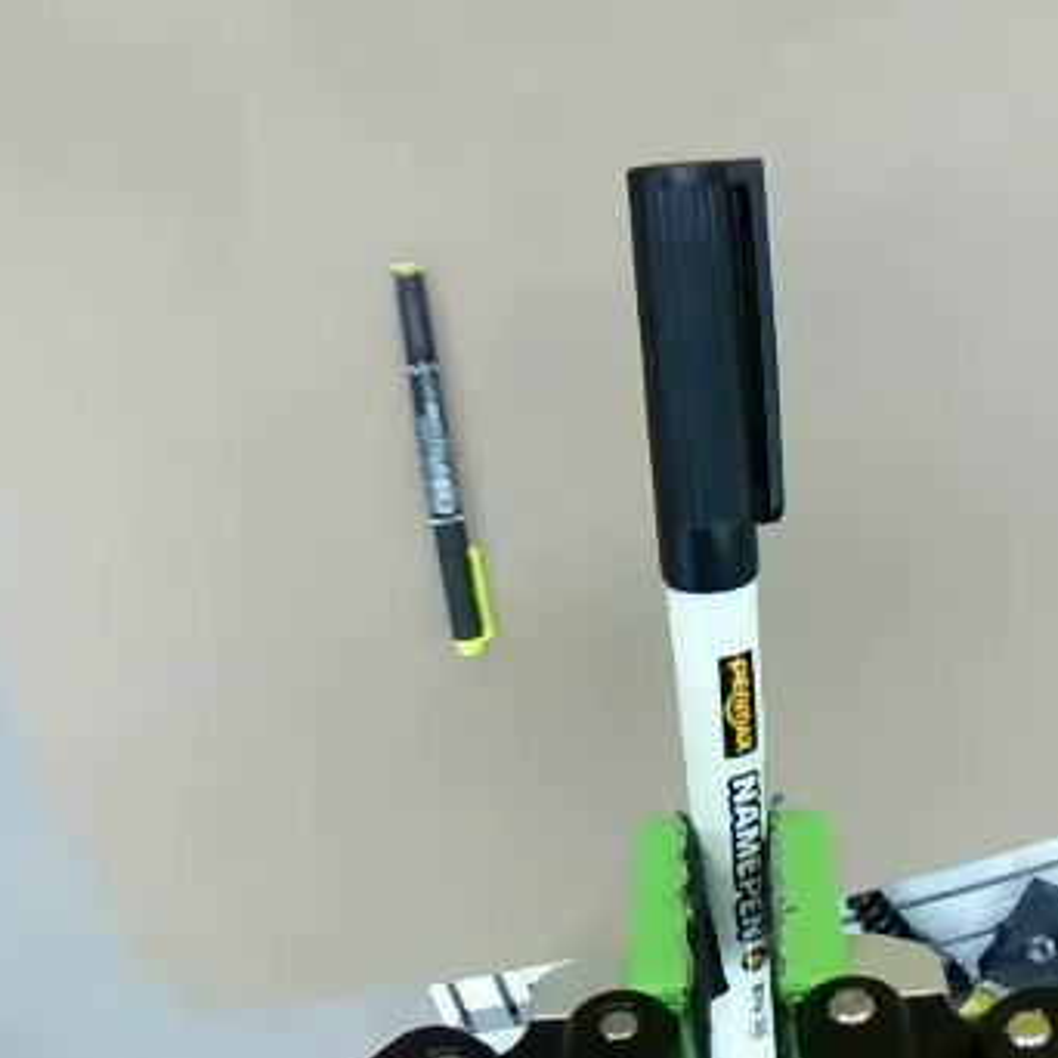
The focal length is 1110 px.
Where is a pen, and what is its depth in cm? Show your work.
Location: (465, 592)
Edge pixels: (403, 265), (478, 654)
Apparent size = √((478 − 403)² + (654 − 265)²) = 396 px
Actual size ≈ 13.8 cm
Depth = focal length × actual size ÷ apparent size = 1110 × 13.8 ÷ 396 = 38.7 cm
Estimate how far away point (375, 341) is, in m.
0.372
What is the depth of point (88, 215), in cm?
36.7
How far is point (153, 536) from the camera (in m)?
0.400
